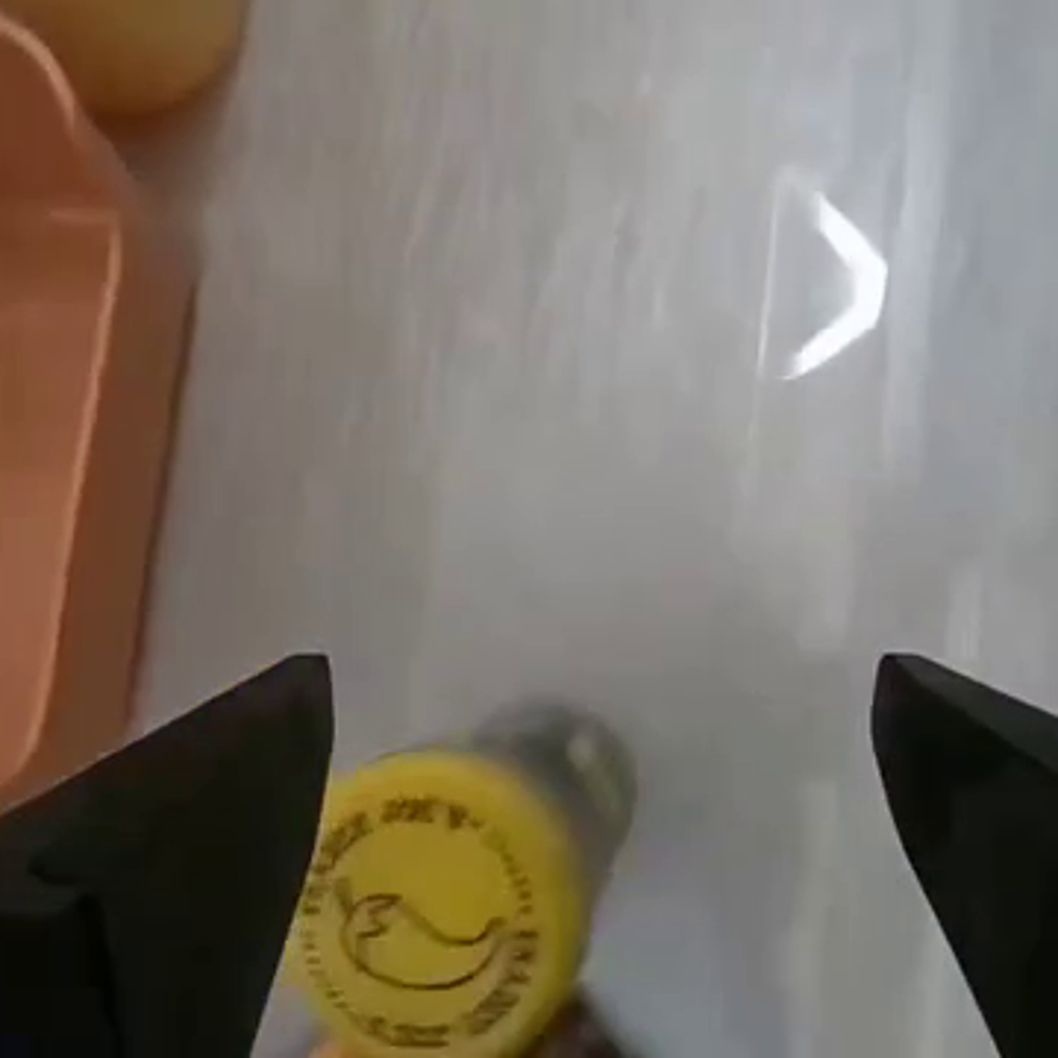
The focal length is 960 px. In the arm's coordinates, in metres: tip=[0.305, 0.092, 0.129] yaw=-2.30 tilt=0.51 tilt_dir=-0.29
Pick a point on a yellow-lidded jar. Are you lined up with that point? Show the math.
Yellow-lidded jar: pixel (471, 836)
Where the gripper would land: (694, 669)
Error right in the image ≈ -0.027 m
Error up in the image ≈ -0.022 m
Image right, in the arm's axes = (cos(yaw), sin(yaw)) = (cos(-2.30), sin(-2.30)) = (-0.666, -0.746)
Image up, in the arm's axes = (-sin(yaw), cos(yaw)) = (0.746, -0.666)
Move = error right · image right + error up · image up = -0.027 · (-0.666, -0.746) + (-0.022) · (0.746, -0.666) = (0.002, 0.035) m
Goal = tip + move = (0.305, 0.092) + (0.002, 0.035) = (0.307, 0.127) m
Length of the move = √(0.002² + 0.035²) = 0.035 m
Lined up (within 0.02 m)? 0.035 ≥ 0.02, so no
